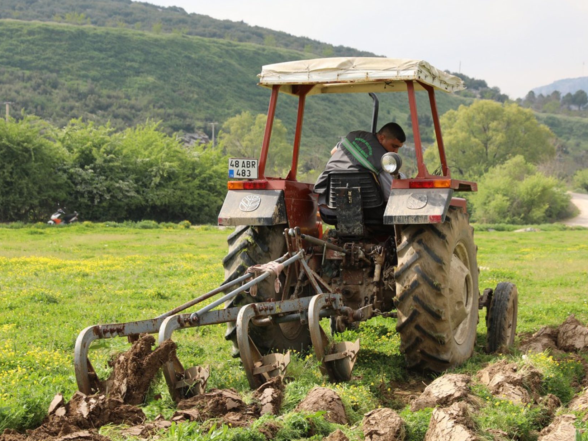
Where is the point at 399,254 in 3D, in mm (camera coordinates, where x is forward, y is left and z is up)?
(6643, -1004, -324)

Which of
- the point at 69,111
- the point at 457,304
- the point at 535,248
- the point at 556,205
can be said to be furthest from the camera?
the point at 69,111

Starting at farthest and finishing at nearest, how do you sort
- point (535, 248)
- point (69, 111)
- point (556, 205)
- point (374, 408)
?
point (69, 111)
point (556, 205)
point (535, 248)
point (374, 408)

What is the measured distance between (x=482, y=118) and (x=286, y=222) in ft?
189

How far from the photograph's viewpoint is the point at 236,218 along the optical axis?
6.90m

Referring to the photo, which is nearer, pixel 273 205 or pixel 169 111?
pixel 273 205

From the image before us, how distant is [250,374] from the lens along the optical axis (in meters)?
5.68

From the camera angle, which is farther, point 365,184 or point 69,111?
point 69,111

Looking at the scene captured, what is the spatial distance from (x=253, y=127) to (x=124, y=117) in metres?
12.2

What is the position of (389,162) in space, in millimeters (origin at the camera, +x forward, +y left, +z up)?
(6572, -897, 543)

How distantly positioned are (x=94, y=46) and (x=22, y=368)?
78670 mm

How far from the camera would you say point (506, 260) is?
1949 cm

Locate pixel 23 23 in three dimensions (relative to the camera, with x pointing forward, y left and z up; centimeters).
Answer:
(7930, 2971, 2173)

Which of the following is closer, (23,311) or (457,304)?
(457,304)

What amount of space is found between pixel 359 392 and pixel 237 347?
1.12 meters

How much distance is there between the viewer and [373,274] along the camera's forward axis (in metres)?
7.43

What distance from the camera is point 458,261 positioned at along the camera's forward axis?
7.44 meters

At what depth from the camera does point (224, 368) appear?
6.69m

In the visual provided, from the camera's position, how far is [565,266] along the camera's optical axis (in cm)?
1744

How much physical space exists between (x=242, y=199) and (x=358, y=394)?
7.85 ft

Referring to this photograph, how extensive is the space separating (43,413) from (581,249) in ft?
73.1

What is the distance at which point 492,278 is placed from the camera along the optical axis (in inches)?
567

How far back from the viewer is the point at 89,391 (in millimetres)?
5406
